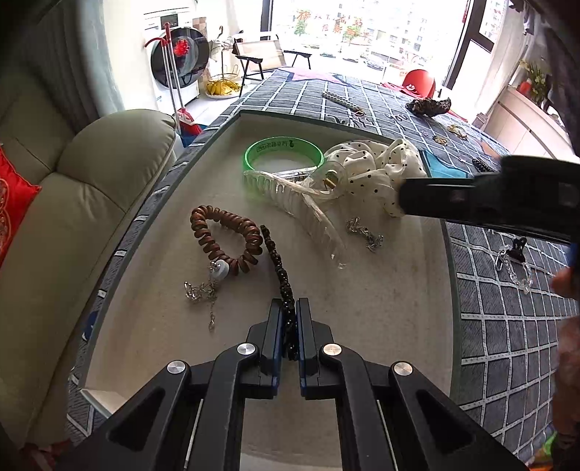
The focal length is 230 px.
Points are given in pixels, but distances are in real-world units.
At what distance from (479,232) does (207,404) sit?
0.948 ft

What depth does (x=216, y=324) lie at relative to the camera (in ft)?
0.413

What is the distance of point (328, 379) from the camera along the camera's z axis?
0.065 metres

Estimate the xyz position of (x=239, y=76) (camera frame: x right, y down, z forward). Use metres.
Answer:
(-0.443, -1.409, 1.610)

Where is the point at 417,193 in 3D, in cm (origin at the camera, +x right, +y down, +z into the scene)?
(6.1, -2.1, 9.5)

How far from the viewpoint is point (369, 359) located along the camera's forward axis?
0.394 ft

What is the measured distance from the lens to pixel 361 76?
5.443 ft

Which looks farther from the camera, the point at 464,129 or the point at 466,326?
the point at 464,129

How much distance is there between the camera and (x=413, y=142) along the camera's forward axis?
0.947 feet

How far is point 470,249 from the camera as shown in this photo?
18.1cm

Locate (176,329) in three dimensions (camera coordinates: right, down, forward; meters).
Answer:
(-0.072, 0.058, 0.121)

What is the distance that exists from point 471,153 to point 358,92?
0.881 feet

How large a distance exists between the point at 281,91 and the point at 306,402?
442 mm

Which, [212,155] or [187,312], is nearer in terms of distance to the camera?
[187,312]

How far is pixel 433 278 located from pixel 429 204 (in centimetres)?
9.0

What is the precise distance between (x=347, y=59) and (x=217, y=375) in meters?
2.300

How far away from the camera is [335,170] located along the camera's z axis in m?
0.169

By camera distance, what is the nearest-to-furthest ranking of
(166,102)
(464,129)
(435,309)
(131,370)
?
(131,370) < (435,309) < (464,129) < (166,102)

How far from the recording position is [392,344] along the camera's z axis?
4.95 inches

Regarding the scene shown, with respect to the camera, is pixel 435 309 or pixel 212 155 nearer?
pixel 435 309

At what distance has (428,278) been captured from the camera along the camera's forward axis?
0.504 feet

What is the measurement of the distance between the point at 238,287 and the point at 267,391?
8.4 centimetres

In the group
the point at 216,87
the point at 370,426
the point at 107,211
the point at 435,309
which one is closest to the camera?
the point at 370,426
